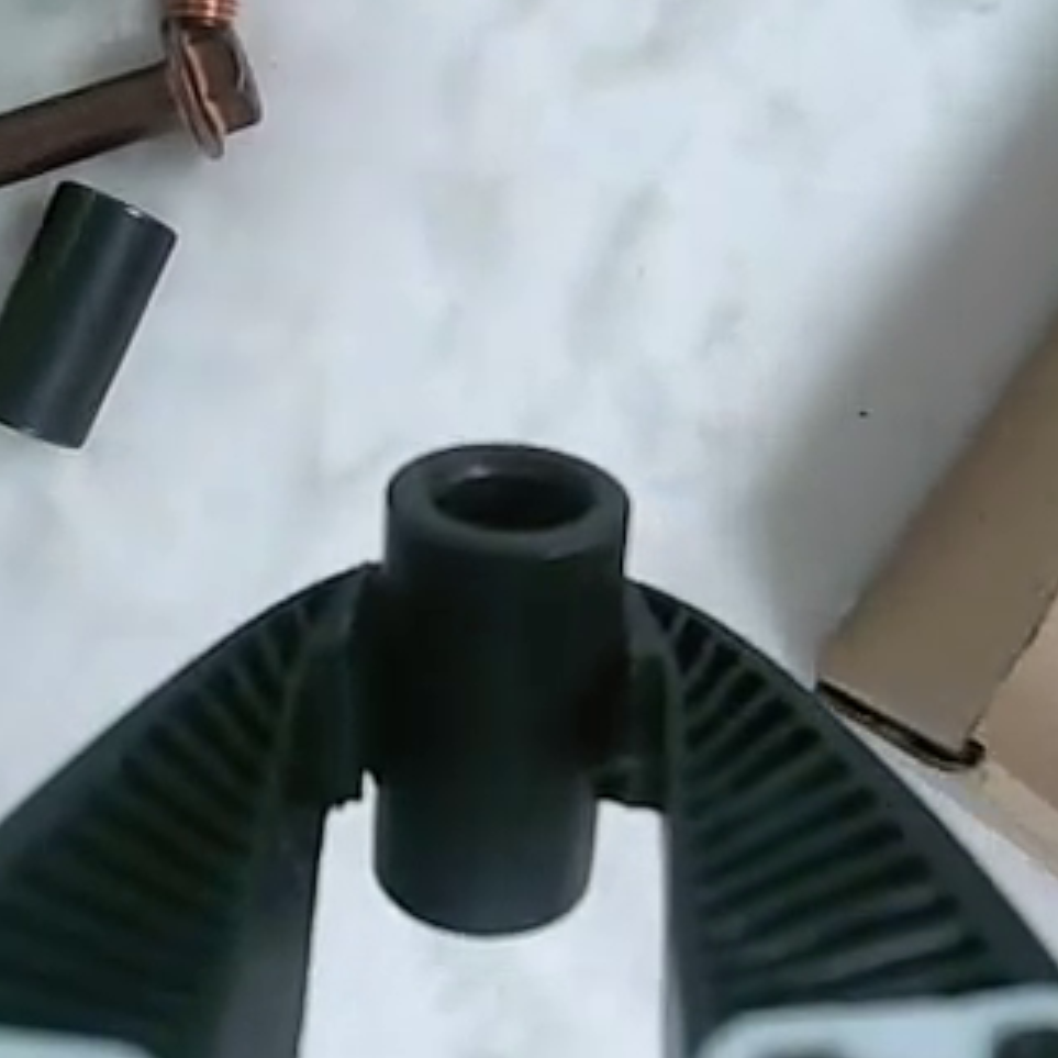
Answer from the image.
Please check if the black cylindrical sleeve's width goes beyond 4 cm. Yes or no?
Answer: no
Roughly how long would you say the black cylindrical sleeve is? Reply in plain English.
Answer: The longest measurement of the black cylindrical sleeve is around 4.1 cm.
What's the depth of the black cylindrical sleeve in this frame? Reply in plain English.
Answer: By my estimate, the black cylindrical sleeve is 11.7 cm from the camera.
